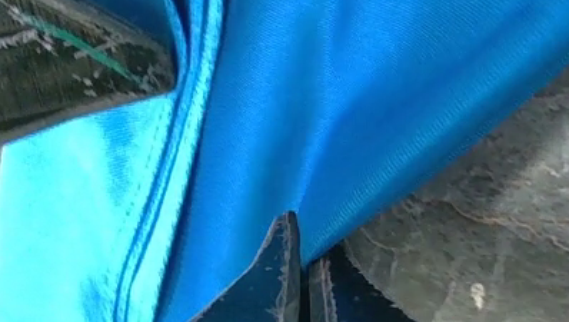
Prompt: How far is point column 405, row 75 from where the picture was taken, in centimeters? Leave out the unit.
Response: 13

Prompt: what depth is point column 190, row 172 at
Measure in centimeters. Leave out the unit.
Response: 17

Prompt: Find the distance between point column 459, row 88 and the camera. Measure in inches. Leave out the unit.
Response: 5

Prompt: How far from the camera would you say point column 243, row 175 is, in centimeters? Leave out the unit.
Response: 16

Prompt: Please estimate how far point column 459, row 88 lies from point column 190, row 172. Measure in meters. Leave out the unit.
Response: 0.08

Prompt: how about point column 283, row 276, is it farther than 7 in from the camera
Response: no

